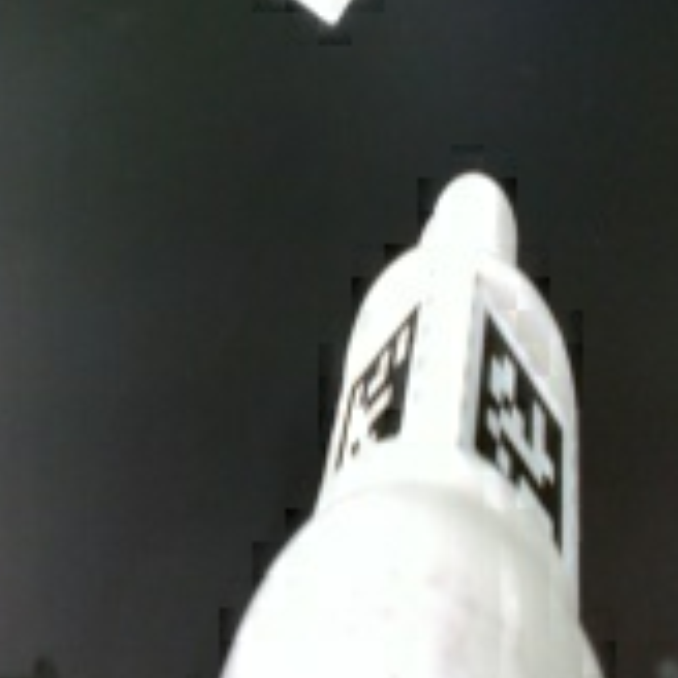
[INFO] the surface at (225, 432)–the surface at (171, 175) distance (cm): 5.8
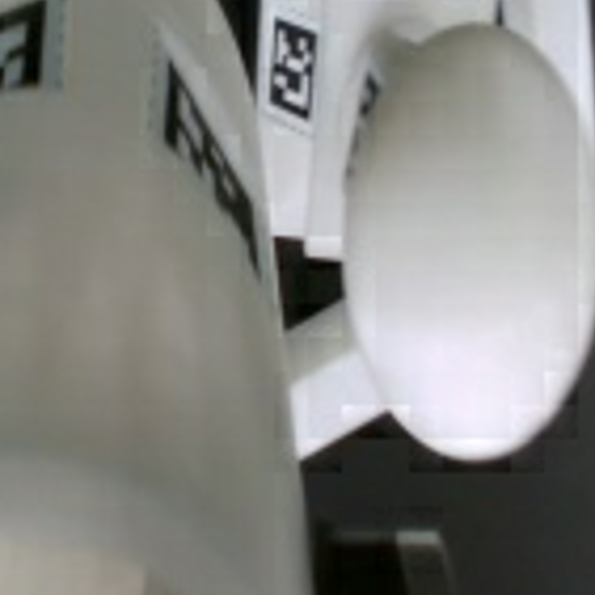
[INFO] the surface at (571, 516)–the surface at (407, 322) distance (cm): 22.5
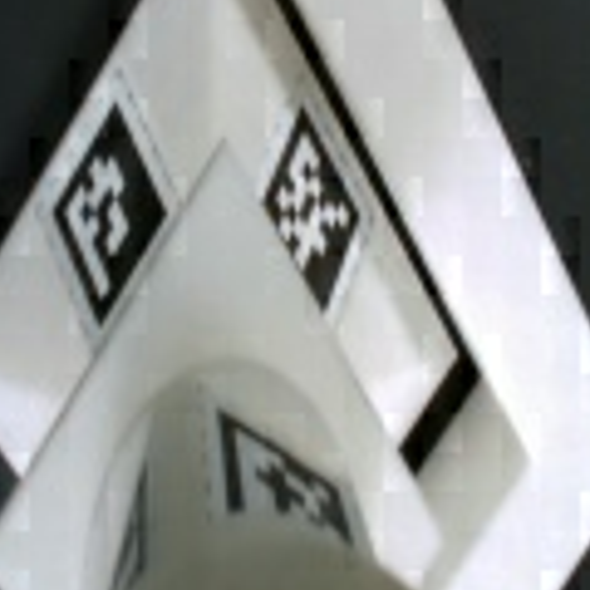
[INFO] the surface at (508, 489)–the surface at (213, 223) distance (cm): 8.8
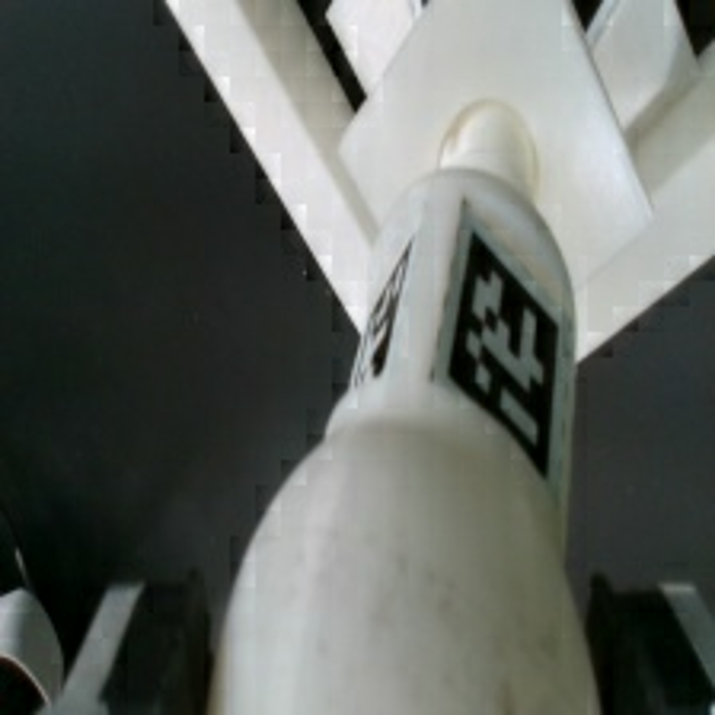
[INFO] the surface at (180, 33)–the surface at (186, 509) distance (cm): 17.8
